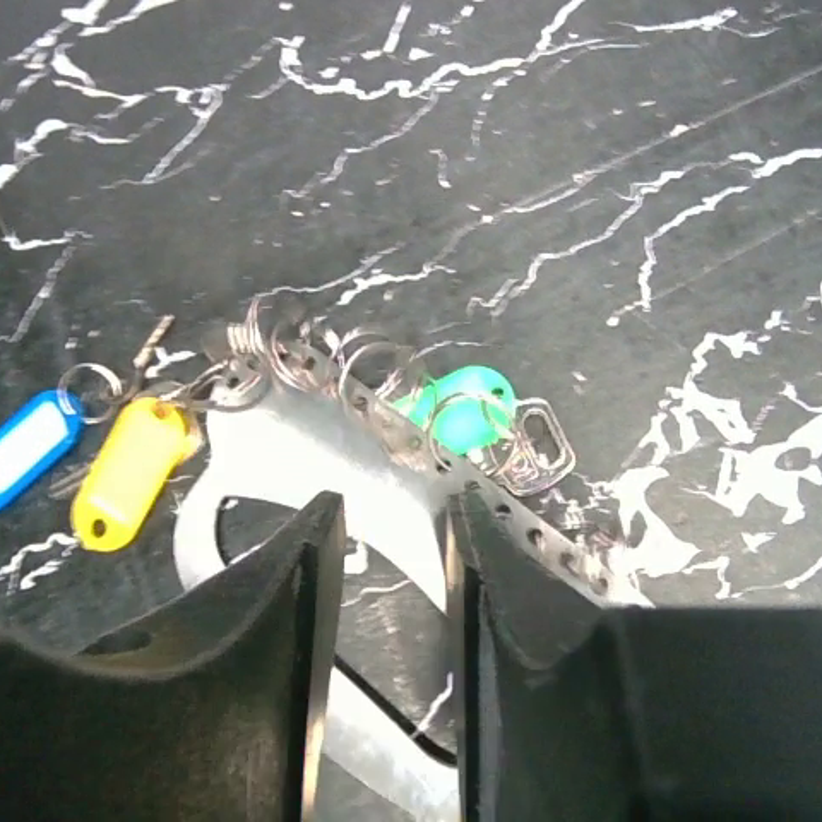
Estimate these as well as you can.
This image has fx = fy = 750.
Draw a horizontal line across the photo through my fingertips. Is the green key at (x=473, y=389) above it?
Yes.
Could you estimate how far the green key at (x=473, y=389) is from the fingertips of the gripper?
That's about 65 mm.
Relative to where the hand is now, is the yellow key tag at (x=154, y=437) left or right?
That's left.
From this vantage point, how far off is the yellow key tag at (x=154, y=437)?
I'd estimate 219 mm.
